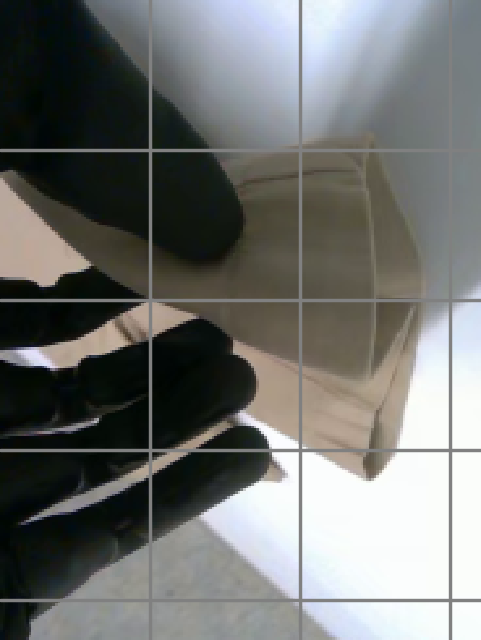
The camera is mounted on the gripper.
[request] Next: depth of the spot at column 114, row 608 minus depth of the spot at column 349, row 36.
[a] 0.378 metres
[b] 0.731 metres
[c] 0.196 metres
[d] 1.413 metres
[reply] a
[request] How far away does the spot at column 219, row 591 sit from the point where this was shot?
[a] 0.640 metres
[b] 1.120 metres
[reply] a
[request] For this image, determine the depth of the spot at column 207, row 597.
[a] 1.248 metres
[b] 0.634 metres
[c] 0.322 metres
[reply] b
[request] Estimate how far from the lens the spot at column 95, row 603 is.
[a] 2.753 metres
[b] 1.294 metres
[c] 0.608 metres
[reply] c
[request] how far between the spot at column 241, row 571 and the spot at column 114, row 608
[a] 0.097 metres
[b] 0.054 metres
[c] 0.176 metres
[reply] c
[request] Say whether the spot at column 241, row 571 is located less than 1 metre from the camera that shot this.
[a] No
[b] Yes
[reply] b
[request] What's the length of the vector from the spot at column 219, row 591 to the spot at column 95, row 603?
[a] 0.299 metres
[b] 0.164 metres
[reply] b
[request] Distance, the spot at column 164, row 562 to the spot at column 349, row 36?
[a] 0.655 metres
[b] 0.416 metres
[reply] a
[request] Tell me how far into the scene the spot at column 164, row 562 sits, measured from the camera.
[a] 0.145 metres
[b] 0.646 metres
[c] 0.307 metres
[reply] b
